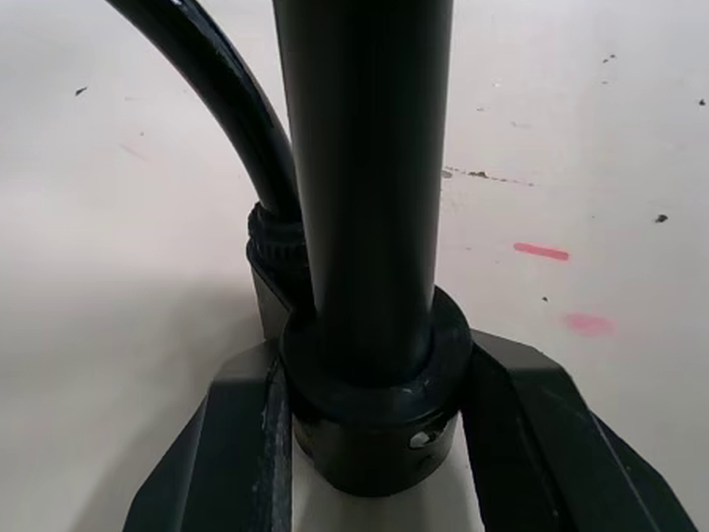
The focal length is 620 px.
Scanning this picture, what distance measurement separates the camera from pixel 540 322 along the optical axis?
11.8cm

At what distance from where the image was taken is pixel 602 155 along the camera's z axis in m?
0.148

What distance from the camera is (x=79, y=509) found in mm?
93

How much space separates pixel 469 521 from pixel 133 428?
57mm

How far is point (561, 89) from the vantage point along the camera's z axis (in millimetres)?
165

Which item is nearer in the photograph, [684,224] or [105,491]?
[105,491]

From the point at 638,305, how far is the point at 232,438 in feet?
0.286

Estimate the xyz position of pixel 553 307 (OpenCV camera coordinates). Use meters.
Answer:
(0.038, 0.008, 0.120)

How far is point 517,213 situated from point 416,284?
6.9 centimetres

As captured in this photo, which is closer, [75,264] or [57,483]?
[57,483]

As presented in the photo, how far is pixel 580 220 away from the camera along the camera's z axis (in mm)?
135

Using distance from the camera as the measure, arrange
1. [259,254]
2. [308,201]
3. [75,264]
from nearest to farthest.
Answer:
[308,201], [259,254], [75,264]

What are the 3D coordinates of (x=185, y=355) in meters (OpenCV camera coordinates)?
(-0.031, 0.016, 0.110)

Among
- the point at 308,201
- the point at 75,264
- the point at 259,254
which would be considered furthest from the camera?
the point at 75,264

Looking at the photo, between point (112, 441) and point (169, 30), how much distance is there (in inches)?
2.59

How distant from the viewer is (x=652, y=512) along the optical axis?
0.205ft

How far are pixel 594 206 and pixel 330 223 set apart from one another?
3.49 inches

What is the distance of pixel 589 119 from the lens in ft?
0.514

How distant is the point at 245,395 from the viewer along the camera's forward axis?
7.2 centimetres

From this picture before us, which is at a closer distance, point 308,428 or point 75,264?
point 308,428

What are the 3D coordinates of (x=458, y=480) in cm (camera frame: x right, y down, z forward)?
(1.6, 3.4, 9.7)

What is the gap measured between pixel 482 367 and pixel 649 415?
0.040 meters

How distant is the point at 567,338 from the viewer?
0.115 m
